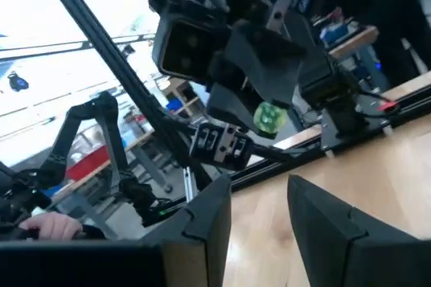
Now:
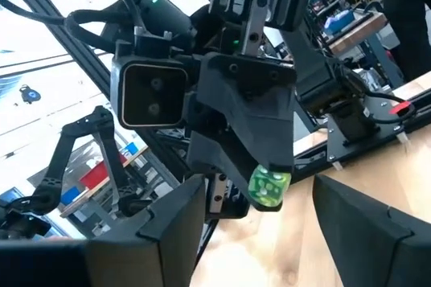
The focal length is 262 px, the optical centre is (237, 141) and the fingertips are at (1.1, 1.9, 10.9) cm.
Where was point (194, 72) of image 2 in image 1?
[223, 37]
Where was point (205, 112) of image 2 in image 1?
[227, 71]
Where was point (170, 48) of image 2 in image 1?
[207, 16]
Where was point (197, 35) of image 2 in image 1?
[229, 12]
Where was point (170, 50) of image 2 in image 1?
[207, 17]
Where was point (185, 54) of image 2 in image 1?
[218, 23]
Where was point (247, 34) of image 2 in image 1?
[273, 12]
